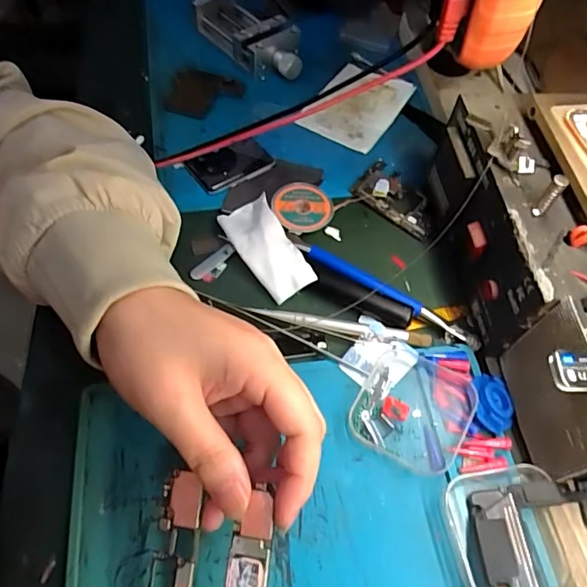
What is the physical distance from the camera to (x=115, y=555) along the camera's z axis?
0.842 ft

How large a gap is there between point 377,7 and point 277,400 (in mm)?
495

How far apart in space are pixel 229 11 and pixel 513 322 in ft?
1.323

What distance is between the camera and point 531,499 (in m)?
0.267

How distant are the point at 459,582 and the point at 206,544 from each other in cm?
13.2

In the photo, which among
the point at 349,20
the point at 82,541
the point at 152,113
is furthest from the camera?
the point at 349,20

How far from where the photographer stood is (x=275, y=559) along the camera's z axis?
262 millimetres

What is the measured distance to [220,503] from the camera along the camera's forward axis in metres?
0.227

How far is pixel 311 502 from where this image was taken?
0.902ft

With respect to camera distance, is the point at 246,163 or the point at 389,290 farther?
the point at 246,163

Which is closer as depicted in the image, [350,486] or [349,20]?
[350,486]

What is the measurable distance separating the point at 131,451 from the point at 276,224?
0.180 meters

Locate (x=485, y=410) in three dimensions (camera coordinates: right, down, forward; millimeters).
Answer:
(114, 69, 296)

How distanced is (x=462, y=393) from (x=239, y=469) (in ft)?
0.516

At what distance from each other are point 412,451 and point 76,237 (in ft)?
0.718

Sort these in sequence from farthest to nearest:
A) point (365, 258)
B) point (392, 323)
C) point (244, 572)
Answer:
point (365, 258) > point (392, 323) > point (244, 572)

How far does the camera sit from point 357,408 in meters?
0.305

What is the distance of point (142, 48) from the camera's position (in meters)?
0.493

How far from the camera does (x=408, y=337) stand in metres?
0.327

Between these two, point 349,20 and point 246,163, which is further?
point 349,20

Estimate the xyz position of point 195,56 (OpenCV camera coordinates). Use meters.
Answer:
(-0.095, -0.230, 0.482)

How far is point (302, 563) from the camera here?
10.27 inches

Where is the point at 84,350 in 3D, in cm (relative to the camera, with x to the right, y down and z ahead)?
(-9.9, 2.7, 23.6)
